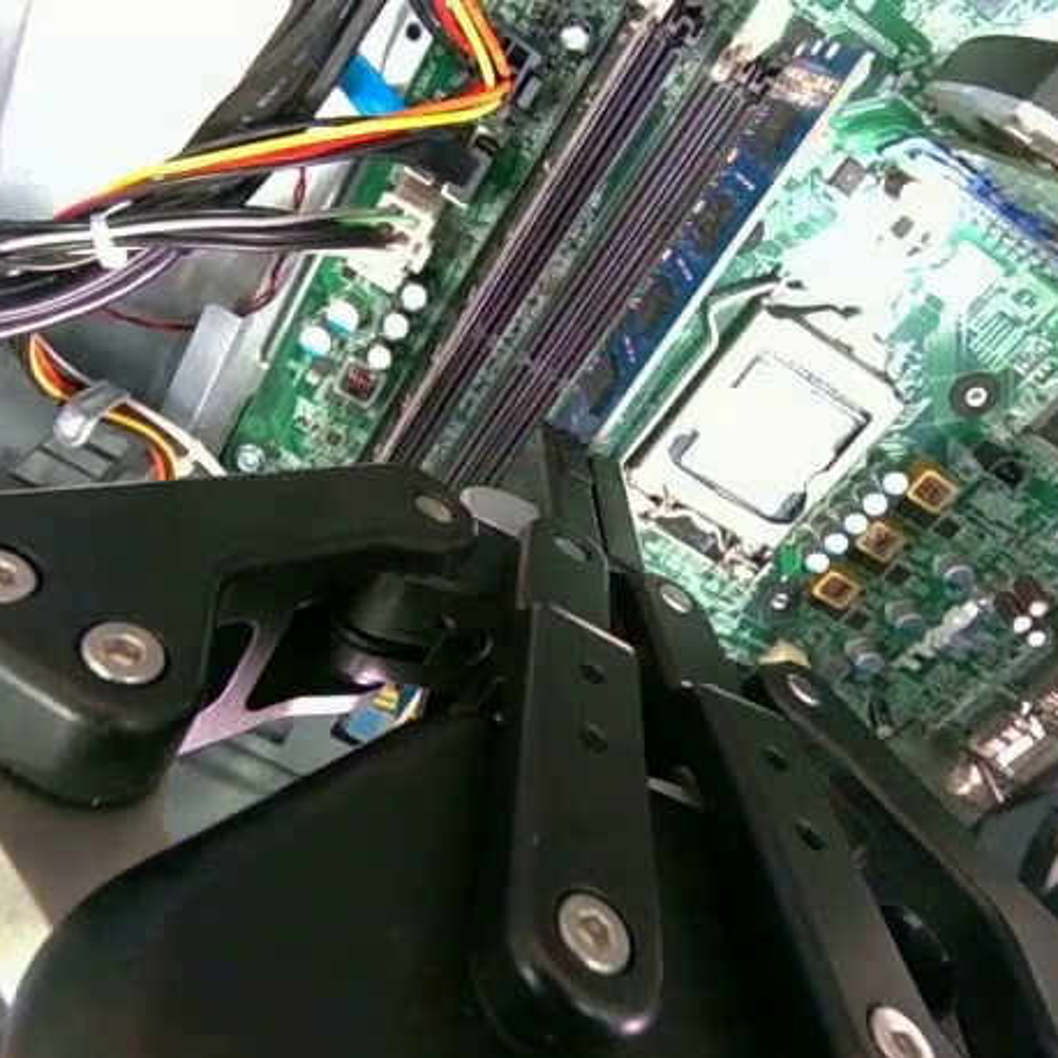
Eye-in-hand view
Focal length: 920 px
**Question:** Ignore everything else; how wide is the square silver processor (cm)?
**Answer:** Approx. 5.5 cm

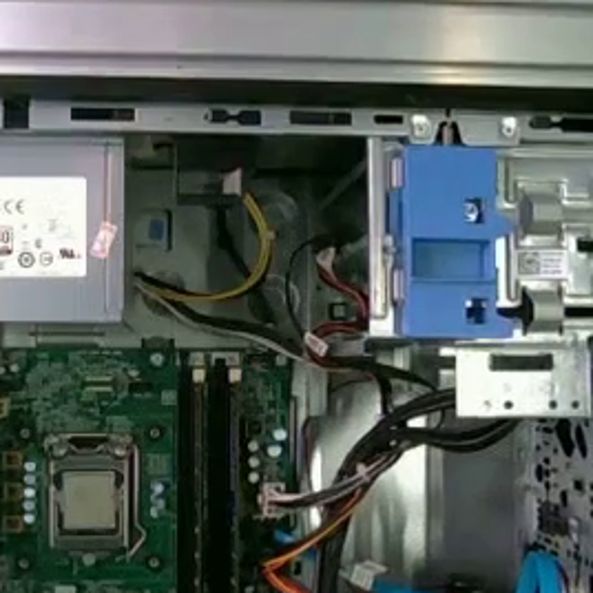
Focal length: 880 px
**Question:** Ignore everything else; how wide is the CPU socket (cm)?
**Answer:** Approx. 4.9 cm

